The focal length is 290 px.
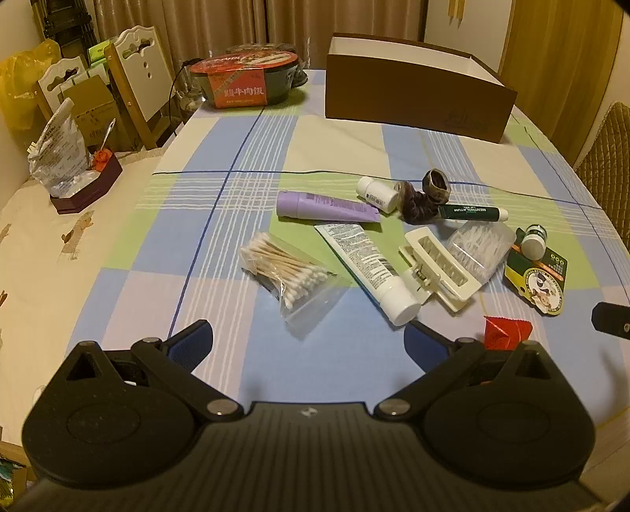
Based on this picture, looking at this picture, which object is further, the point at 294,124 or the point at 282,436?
the point at 294,124

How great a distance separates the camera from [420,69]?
375 millimetres

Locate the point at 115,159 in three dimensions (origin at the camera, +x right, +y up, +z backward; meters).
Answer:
(-0.675, 0.321, -0.826)

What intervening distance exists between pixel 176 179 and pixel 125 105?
819 millimetres

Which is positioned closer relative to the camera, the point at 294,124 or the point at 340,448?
the point at 340,448

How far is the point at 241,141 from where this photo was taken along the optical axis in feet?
1.413

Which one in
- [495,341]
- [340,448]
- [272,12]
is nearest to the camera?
[340,448]

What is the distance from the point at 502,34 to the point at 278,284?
91.5 centimetres

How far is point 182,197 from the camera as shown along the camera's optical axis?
13.79 inches

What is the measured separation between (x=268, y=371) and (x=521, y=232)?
340 millimetres

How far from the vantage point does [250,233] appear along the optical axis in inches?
12.14

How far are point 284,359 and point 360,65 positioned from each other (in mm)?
423

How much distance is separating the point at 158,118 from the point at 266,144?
963 millimetres

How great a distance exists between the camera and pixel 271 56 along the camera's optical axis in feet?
1.515

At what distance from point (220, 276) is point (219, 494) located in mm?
249

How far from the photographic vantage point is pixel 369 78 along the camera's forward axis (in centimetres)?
40.4

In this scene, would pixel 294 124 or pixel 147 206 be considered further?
pixel 294 124

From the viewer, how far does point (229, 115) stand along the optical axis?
0.491m

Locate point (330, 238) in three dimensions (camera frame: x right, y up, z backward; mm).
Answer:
(22, 13, -291)

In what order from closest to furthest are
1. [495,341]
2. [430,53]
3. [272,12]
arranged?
[495,341] < [430,53] < [272,12]

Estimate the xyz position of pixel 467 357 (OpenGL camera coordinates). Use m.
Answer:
(0.051, -0.034, -0.080)

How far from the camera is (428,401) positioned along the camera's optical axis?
0.062m

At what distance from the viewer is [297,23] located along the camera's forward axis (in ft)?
3.931
